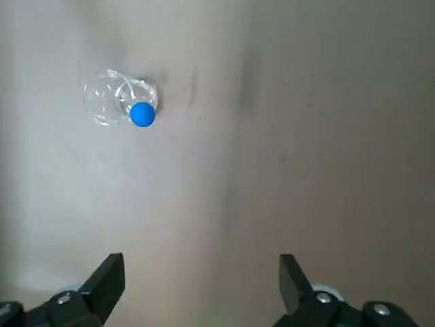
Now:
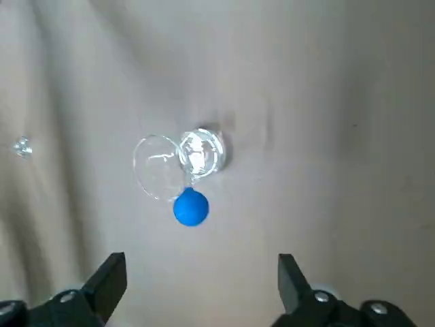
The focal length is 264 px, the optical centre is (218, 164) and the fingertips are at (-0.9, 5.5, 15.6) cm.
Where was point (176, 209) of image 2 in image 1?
[132, 114]
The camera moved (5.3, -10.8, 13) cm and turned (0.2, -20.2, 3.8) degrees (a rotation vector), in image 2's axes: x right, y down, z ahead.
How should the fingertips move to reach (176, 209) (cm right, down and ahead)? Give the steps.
Match in image 1: (132, 114)
Lens distortion: small
With the camera's turn undone = (132, 114) rotated by (-0.2, 20.2, -3.8) degrees = (225, 120)
Parallax in y = 120 - 209 = -89 px
Pixels from centre = 120 - 164 = -44 px
Depth = (focal length × move down - pixels from centre × move ahead) / parallax = (264 × (-10.8) - (-44) × 13) / (-89) = (-2851.2 - (-572)) / (-89) = -2279.2 / (-89) = 25.6 cm
Right of the camera = (x - centre x) × depth / focal length = (176 - 218) × 25.6 / 264 = -4.1 cm
Down from the camera = (y - centre y) × depth / focal length = (209 - 164) × 25.6 / 264 = 4.4 cm
Offset = (right, down, depth) - fingertips = (-4.1, 4.4, 25.6) - (-0.9, 5.5, 15.6) = (-3.2, -1.1, 10.0) cm
Between the fingers? no
